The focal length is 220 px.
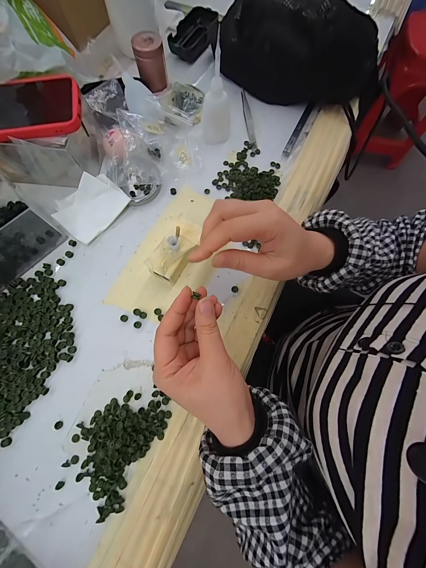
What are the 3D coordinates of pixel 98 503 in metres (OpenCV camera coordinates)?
(-0.119, 0.227, 0.229)

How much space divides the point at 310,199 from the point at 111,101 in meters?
0.33

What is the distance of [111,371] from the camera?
0.26 metres

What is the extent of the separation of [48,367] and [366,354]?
0.34m

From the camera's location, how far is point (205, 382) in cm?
17.5

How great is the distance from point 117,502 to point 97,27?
2.318 feet

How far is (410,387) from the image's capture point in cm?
16.1

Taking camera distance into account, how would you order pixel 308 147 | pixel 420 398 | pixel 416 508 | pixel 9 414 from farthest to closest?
pixel 308 147
pixel 9 414
pixel 420 398
pixel 416 508

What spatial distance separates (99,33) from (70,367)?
0.57 m

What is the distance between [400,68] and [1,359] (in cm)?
152.6

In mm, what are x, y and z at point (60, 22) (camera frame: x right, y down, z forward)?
(-251, -432, 364)

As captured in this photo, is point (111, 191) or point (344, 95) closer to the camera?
point (111, 191)

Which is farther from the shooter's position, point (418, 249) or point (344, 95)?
point (344, 95)

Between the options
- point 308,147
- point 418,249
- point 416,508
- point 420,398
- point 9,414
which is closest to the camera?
point 416,508

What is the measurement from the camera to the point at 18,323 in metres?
0.27

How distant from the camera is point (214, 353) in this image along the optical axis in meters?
0.18

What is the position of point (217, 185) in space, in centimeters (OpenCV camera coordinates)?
(0.7, -14.8, 33.2)

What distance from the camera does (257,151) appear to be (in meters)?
0.35

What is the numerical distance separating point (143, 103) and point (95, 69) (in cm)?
16.8

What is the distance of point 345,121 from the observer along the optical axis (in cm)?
36.5

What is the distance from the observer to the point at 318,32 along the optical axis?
0.961ft

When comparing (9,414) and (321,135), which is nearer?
(9,414)

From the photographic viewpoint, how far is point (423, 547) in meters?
0.12
